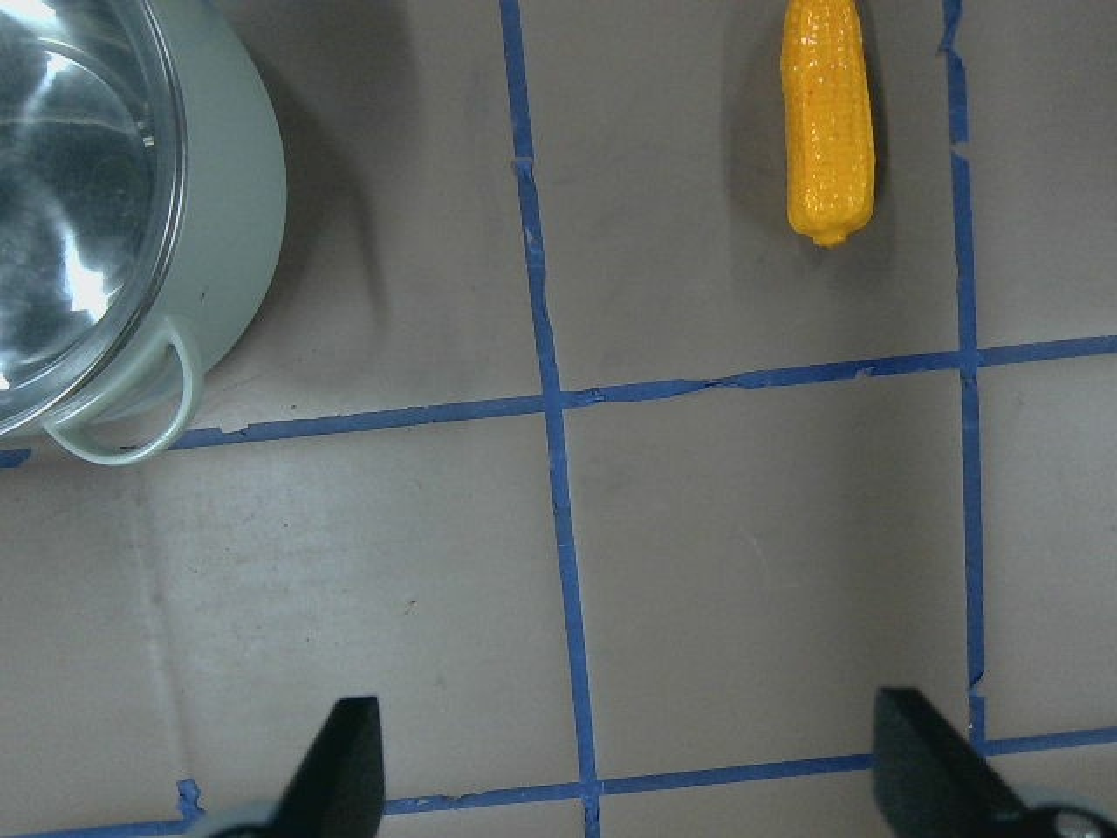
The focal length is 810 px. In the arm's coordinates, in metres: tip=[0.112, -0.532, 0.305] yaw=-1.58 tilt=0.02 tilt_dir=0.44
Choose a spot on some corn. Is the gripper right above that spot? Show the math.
Corn: pixel (831, 161)
Where the gripper would land: (589, 479)
Offset right in the image: about 0.120 m
Offset up in the image: about 0.165 m
Image right, in the arm's axes = (cos(yaw), sin(yaw)) = (cos(-1.58), sin(-1.58)) = (-0.009, -1.000)
Image up, in the arm's axes = (-sin(yaw), cos(yaw)) = (1.000, -0.009)
Move = offset right * image right + offset up * image up = 0.120 * (-0.009, -1.000) + 0.165 * (1.000, -0.009) = (0.164, -0.121) m
Target = tip + move = (0.112, -0.532) + (0.164, -0.121) = (0.276, -0.653) m
Distance to move = sqrt(0.164^2 + (-0.121)^2) = 0.204 m
Lined up (within 0.02 m)? 0.204 >= 0.02, so no
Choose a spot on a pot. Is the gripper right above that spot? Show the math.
Pot: pixel (98, 332)
Where the gripper would land: (589, 479)
Offset right in the image: about -0.200 m
Offset up in the image: about 0.082 m
Image right, in the arm's axes = (cos(yaw), sin(yaw)) = (cos(-1.58), sin(-1.58)) = (-0.009, -1.000)
Image up, in the arm's axes = (-sin(yaw), cos(yaw)) = (1.000, -0.009)
Move = offset right * image right + offset up * image up = -0.200 * (-0.009, -1.000) + 0.082 * (1.000, -0.009) = (0.084, 0.199) m
Target = tip + move = (0.112, -0.532) + (0.084, 0.199) = (0.196, -0.333) m
Distance to move = sqrt(0.084^2 + 0.199^2) = 0.216 m
Lined up (within 0.02 m)? 0.216 >= 0.02, so no
